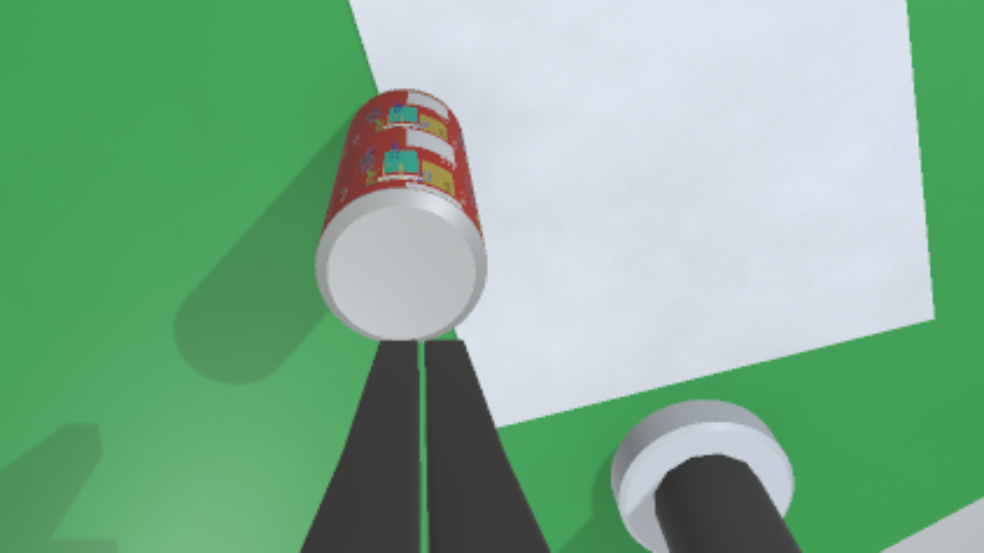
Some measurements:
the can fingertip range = 10.6 cm.
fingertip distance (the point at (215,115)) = 25.7 cm.
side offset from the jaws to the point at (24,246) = Left by 19.0 cm.
